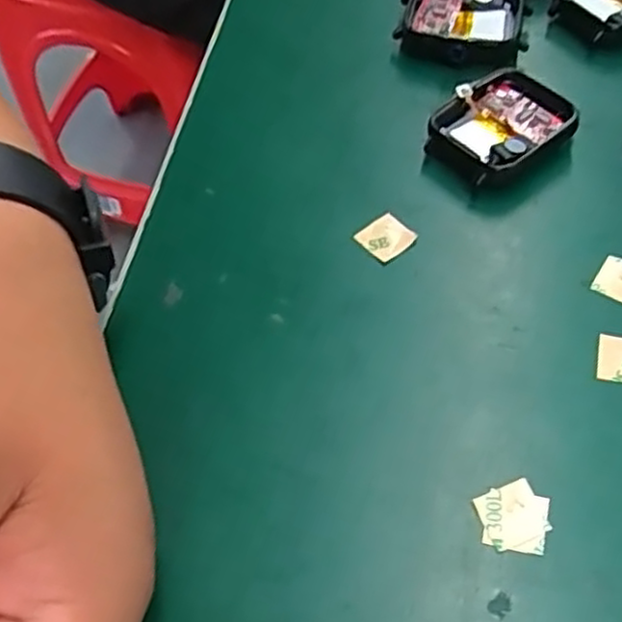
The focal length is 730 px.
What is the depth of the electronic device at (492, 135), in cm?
24.7
